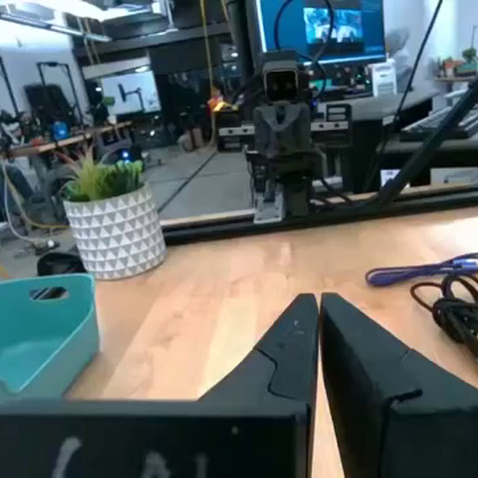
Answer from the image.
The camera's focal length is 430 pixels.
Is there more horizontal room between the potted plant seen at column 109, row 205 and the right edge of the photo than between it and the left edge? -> Yes
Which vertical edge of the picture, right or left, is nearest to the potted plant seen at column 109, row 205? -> Left
